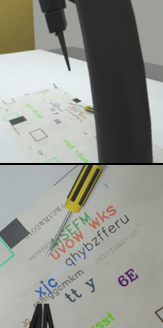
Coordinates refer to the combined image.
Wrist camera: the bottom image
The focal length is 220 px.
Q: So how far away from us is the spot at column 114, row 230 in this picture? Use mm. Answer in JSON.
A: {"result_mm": 270}
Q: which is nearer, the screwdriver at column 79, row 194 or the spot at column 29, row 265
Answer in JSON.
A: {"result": "screwdriver at column 79, row 194"}
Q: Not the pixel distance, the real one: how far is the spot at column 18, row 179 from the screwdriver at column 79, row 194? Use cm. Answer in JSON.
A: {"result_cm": 7.6}
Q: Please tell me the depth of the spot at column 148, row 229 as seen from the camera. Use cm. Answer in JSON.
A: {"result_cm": 27.1}
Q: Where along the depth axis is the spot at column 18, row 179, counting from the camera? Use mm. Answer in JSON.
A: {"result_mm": 255}
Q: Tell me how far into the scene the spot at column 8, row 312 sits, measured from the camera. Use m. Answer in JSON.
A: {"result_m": 0.291}
